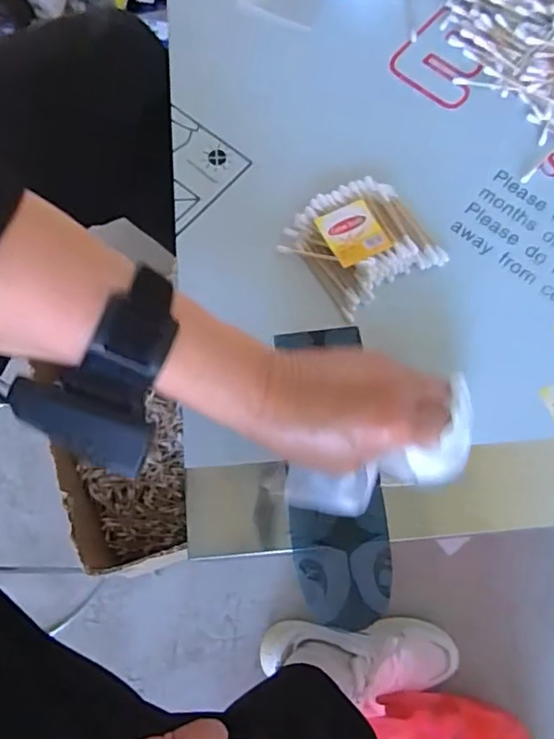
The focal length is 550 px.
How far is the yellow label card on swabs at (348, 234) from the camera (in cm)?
38.2
